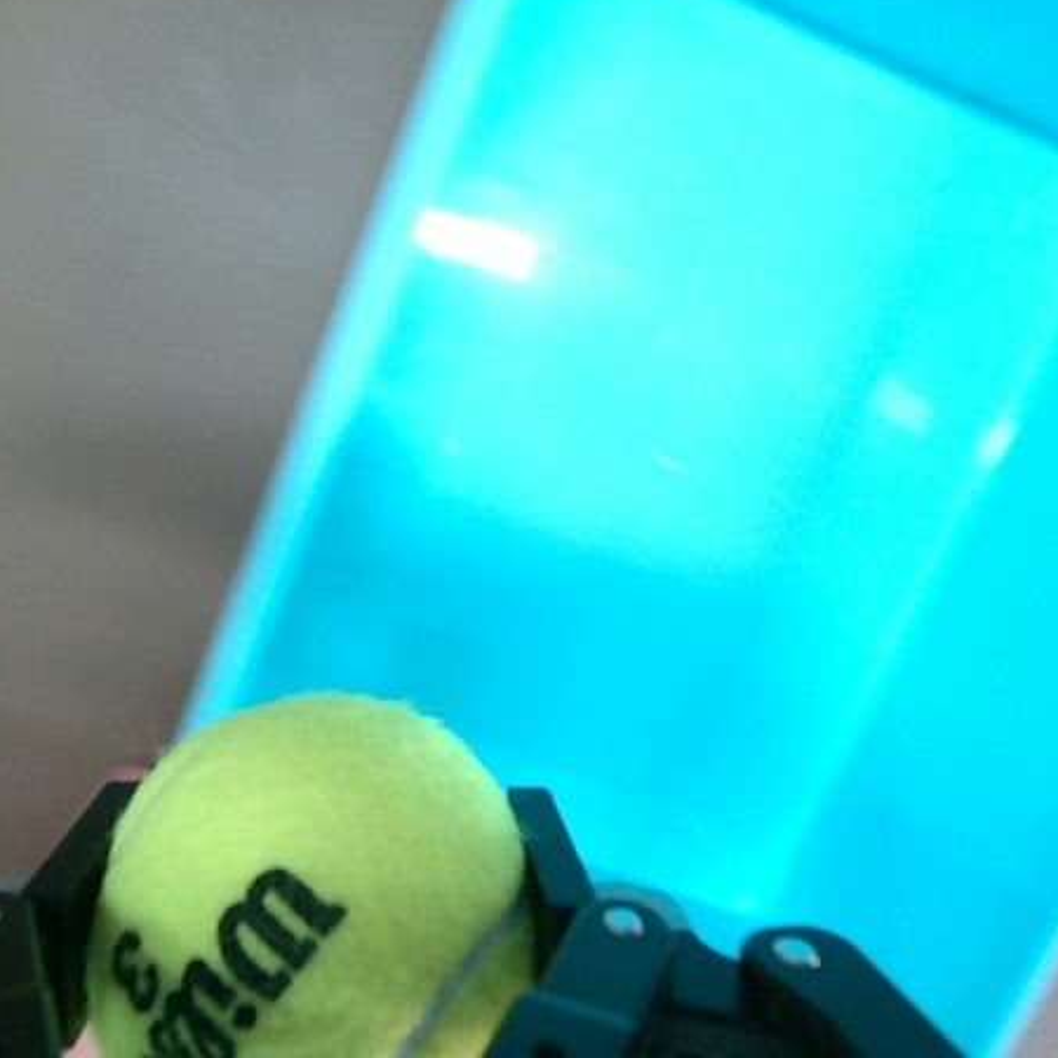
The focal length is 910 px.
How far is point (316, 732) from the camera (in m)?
0.139
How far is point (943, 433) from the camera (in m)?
0.321
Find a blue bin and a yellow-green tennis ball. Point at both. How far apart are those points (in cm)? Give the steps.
Blue bin: pixel (708, 469), depth ≈ 31.9 cm
Yellow-green tennis ball: pixel (311, 894), depth ≈ 11.8 cm
Gap across the image ≈ 13.6 cm
Depth gap = 31.9 - 11.8 = 20.1 cm
Distance = √(gap across the image² + depth gap²) = √(13.6² + 20.1²) = 24.3 cm
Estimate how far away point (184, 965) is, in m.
0.117
